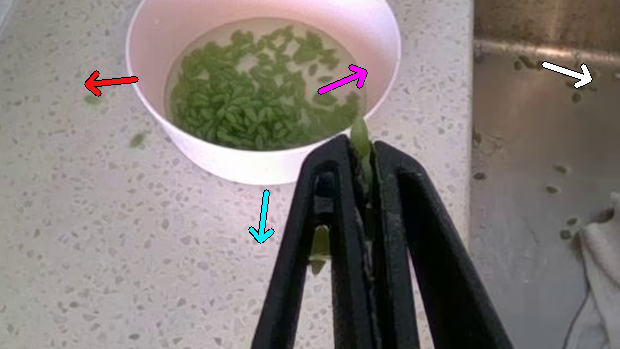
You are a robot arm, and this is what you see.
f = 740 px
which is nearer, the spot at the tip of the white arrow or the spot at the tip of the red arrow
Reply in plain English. The closer one is the spot at the tip of the red arrow.
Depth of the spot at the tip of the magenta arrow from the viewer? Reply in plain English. Looks like 13.7in.
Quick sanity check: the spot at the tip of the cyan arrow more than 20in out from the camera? no
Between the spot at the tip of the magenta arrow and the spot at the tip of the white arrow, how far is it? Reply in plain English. They're about 14.6in apart.
